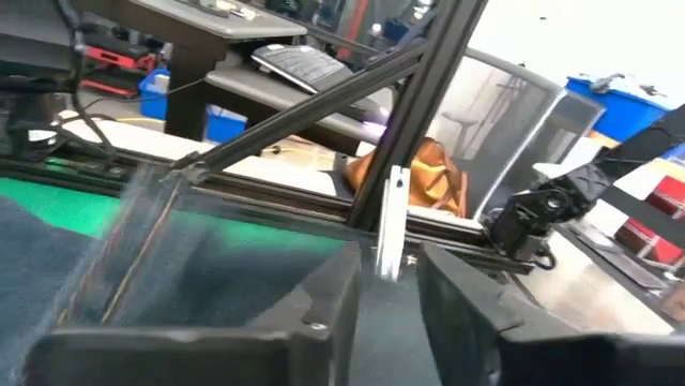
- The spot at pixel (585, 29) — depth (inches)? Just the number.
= 98.0
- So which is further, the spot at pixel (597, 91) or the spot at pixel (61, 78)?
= spot at pixel (597, 91)
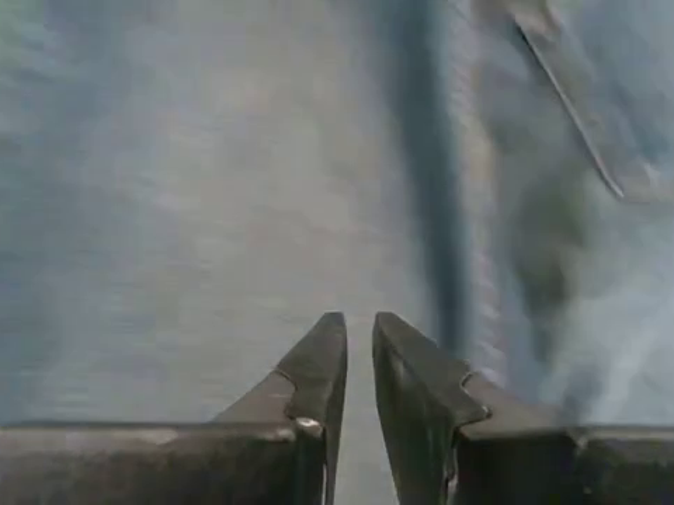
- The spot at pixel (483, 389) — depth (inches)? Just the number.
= 2.7
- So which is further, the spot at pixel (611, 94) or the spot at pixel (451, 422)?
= spot at pixel (611, 94)
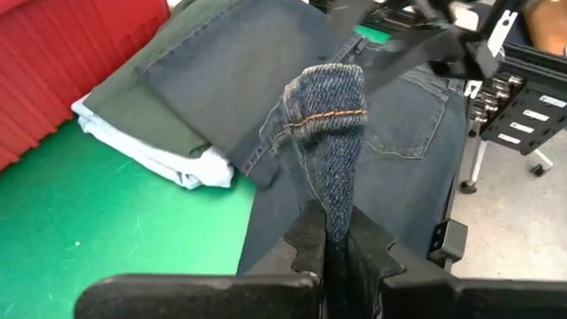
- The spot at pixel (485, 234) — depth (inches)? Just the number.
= 51.1
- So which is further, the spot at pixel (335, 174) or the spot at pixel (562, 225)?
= spot at pixel (562, 225)
